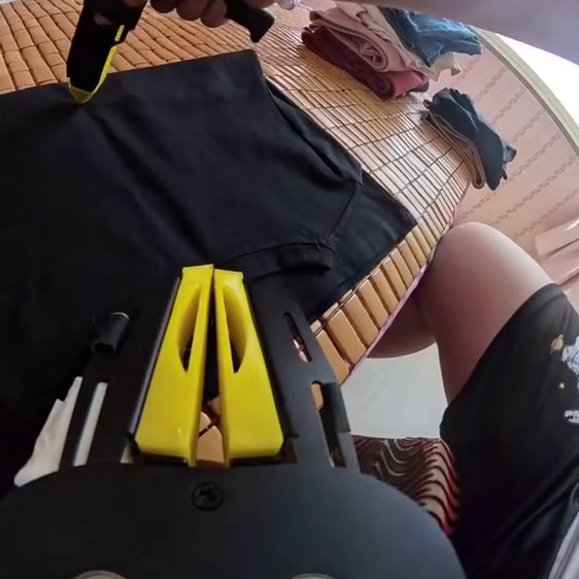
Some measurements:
Of the two, the spot at pixel (478, 315) and the spot at pixel (261, 367), the farther is the spot at pixel (478, 315).
Measured in 3D, the distance from the spot at pixel (261, 367) to the spot at pixel (286, 177) is 0.192 metres.
The spot at pixel (303, 268) sits 0.203 metres from the camera.
Weighing the spot at pixel (49, 278) against the spot at pixel (381, 285) for camera distance, the nearer is the spot at pixel (49, 278).
